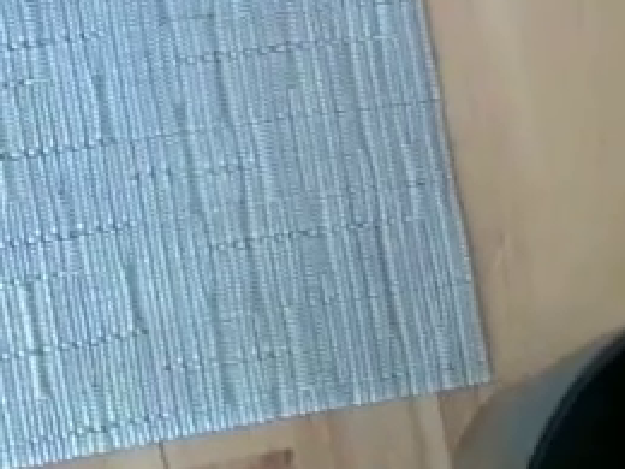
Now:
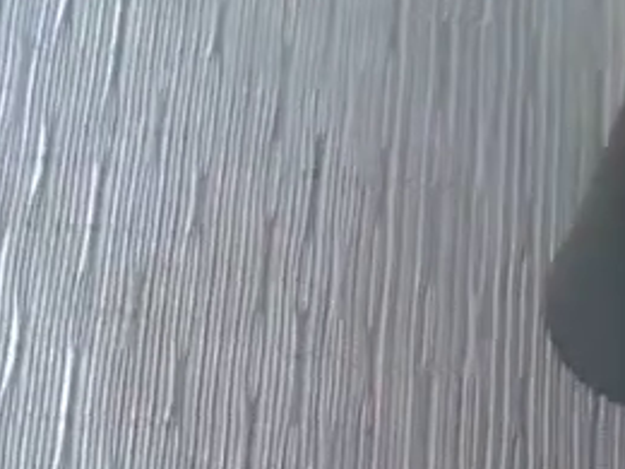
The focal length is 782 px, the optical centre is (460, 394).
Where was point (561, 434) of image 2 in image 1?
[184, 318]
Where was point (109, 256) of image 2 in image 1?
out of view
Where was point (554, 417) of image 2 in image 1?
[173, 303]
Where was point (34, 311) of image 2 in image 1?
out of view
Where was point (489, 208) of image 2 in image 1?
[56, 98]
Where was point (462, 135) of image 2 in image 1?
[9, 24]
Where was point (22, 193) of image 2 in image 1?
out of view
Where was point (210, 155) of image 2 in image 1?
out of view
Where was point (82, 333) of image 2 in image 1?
out of view
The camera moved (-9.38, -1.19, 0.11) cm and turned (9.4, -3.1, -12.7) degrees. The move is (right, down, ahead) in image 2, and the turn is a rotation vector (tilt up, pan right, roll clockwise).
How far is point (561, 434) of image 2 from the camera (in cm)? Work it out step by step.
Same point in image 1: (184, 318)
Lens distortion: small
Without the rotation = (184, 318) rotated by (-9.4, 3.1, 12.7) degrees = (241, 393)
Parallax in x = 241 - 561 = -320 px
Pixels from centre = 241 - 460 = -219 px
Depth = (focal length * move right - pixels from centre * move ahead) / parallax = (782 * (-9.38) - (-219) * 0.11) / (-320) = (-7335.16 - (-24.09)) / (-320) = -7311.07 / (-320) = 22.8 cm
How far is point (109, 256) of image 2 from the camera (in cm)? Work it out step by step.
Same point in image 1: out of view, so can't triangulate
Depth: about 22.1 cm
